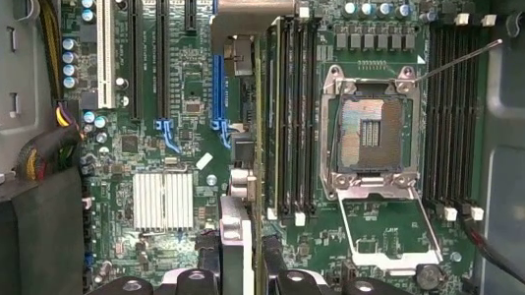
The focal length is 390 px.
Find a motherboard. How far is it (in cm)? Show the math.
Location: (169, 116)
Opposite edges: (65, 88), (481, 109)
Size in the image = √((481 − 65)² + (109 − 88)²) = 417 px
Physical size ≈ 31.5 cm
Distance from the camera = focal length × physical size / size in the image = 390 × 31.5 / 417 = 29.5 cm
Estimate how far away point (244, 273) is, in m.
0.130
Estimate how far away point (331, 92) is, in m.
0.290
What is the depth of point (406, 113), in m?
0.295
